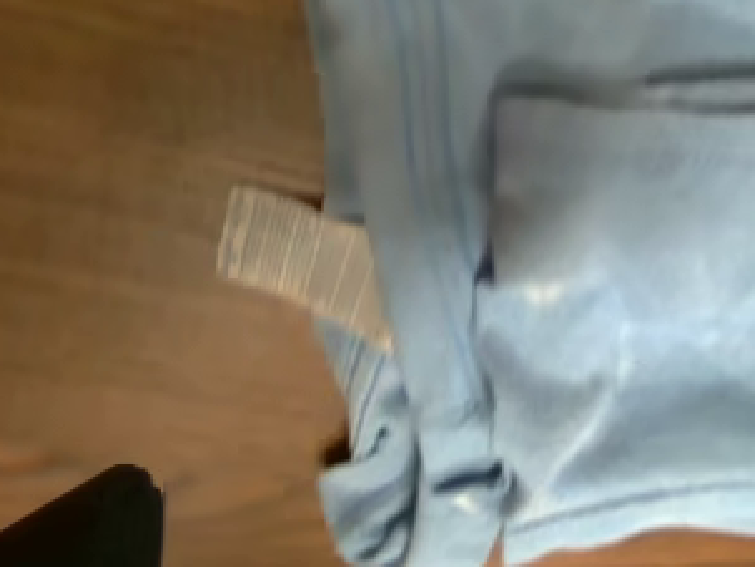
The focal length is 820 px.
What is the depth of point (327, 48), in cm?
17.1
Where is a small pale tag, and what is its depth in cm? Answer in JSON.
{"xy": [297, 247], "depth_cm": 19.8}
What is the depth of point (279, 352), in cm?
21.5
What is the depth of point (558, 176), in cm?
18.9
